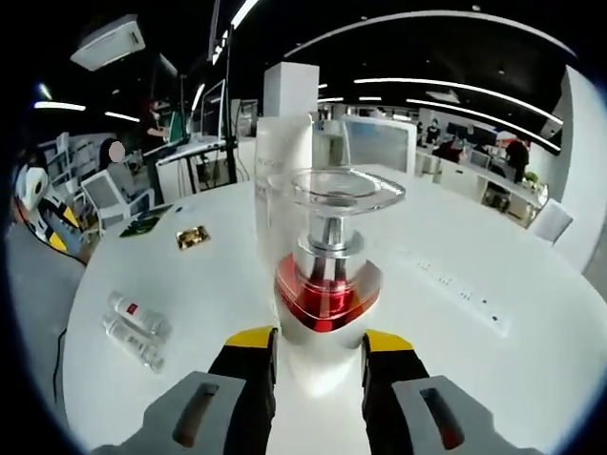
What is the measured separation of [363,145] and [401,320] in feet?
3.353

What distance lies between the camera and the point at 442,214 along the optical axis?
44.2cm

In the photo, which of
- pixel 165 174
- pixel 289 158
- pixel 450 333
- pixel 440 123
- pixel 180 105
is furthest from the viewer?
pixel 440 123

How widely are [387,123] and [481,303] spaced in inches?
35.69

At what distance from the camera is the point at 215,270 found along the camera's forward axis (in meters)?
0.266

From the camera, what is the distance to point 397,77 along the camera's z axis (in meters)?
3.530

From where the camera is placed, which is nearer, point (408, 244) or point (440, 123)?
point (408, 244)

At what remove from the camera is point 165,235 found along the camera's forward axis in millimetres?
350

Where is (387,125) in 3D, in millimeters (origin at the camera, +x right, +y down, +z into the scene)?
(399, -510, 841)

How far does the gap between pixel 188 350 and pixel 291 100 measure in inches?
187.58

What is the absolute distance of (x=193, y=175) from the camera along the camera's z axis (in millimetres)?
1450

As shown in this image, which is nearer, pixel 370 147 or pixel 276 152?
pixel 276 152

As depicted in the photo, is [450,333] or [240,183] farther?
[240,183]

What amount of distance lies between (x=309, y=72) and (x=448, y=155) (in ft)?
12.491

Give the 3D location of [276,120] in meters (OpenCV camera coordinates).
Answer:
(-0.015, -0.057, 0.096)

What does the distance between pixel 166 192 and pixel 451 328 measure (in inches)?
82.18

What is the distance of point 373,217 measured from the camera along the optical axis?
412 mm

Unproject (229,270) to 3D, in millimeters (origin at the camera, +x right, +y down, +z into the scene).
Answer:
(-105, 59, 267)

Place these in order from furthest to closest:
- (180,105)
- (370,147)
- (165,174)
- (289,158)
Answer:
(165,174) → (180,105) → (370,147) → (289,158)

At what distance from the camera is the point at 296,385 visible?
0.134 m

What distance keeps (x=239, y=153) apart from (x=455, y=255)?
6.480 ft

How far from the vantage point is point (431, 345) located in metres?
0.153

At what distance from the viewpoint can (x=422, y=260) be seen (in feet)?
0.917
